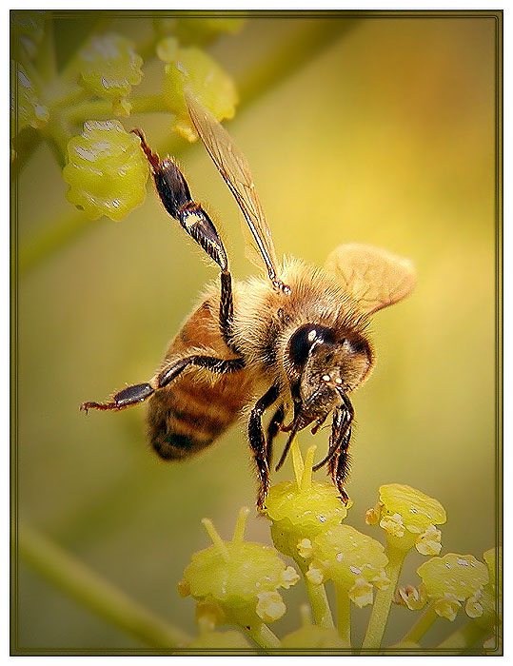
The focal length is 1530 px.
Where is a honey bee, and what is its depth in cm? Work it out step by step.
Pixel: (261, 332)
Edges: (189, 92), (264, 506)
Apparent size = √((264 − 189)² + (506 − 92)²) = 421 px
Real size ≈ 1.6 cm
Depth = focal length × real size ÷ apparent size = 1530 × 1.6 ÷ 421 = 5.8 cm
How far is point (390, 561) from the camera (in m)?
0.057
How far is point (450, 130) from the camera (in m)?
0.076
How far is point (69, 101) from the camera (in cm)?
5.8
